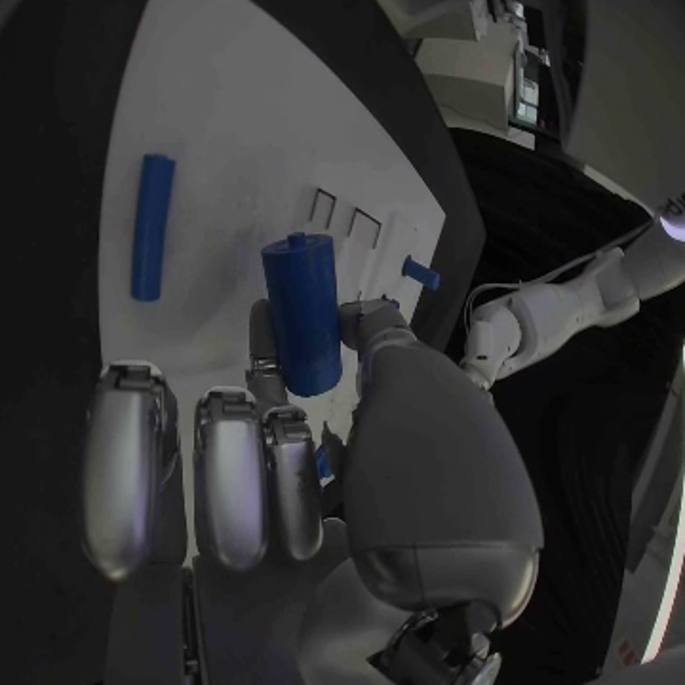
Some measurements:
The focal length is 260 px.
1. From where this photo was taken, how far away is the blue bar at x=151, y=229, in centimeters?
roughly 8.3 centimeters
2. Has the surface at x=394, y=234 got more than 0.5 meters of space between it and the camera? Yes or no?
no
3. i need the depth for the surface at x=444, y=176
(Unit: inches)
roughly 12.3 inches
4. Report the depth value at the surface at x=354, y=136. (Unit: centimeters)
roughly 17.1 centimeters
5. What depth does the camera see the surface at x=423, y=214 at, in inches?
roughly 11.7 inches
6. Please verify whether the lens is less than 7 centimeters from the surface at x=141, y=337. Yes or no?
no
